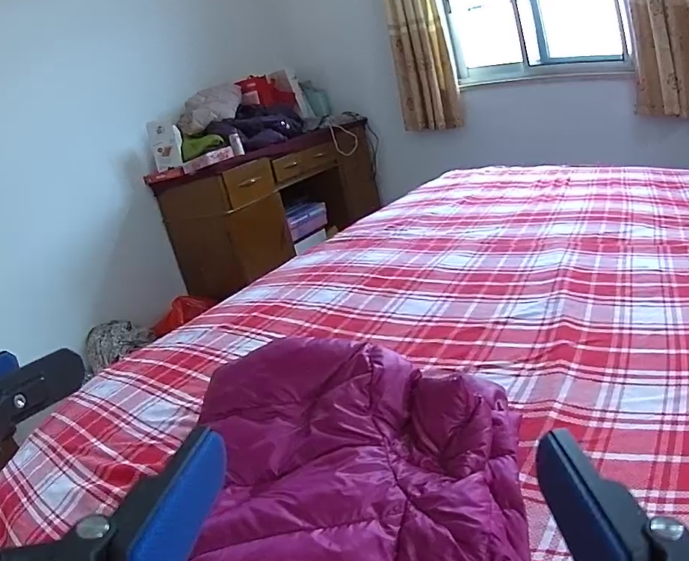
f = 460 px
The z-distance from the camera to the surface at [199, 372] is 2 feet.
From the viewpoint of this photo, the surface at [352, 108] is 8 feet away.
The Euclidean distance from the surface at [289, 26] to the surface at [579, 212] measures 8 feet.
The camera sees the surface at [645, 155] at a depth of 6 feet.
